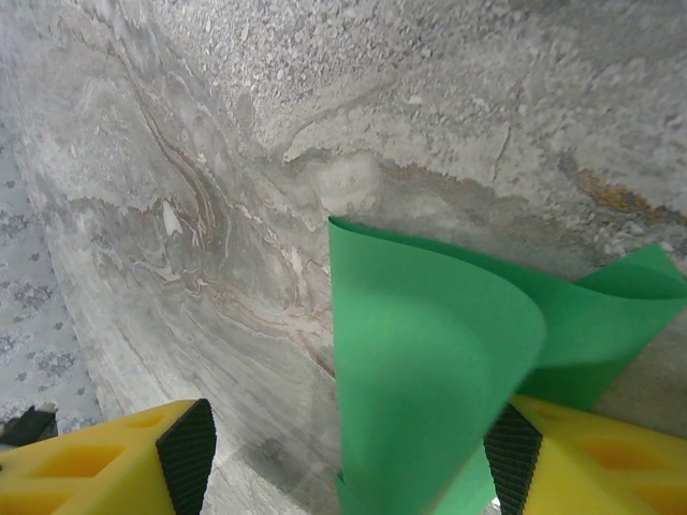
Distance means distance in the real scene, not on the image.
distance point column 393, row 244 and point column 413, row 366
My estimate is 3.2 cm.
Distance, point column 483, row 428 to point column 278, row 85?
Best guess: 10.5 cm.
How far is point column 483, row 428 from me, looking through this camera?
Estimated at 9.4 cm.
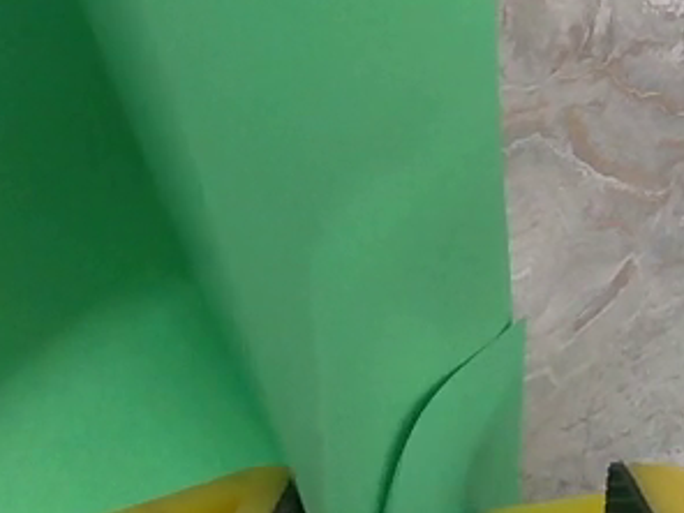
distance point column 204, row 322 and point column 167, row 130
My estimate is 2.7 cm.
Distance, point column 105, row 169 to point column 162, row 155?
Best guess: 0.7 cm.
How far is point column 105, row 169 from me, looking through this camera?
Estimated at 10.8 cm.
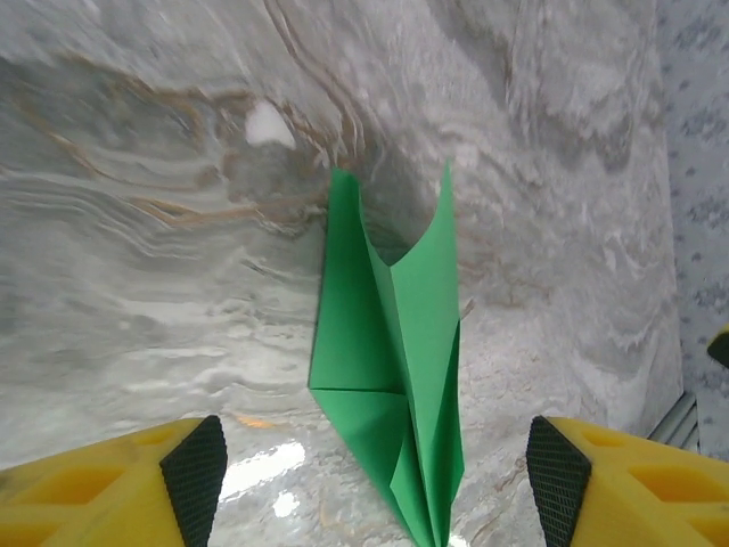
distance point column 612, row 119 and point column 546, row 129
My estimate is 15.1 cm.
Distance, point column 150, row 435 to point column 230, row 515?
Best guess: 9.8 cm.
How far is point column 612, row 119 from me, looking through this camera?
Estimated at 43.6 cm.
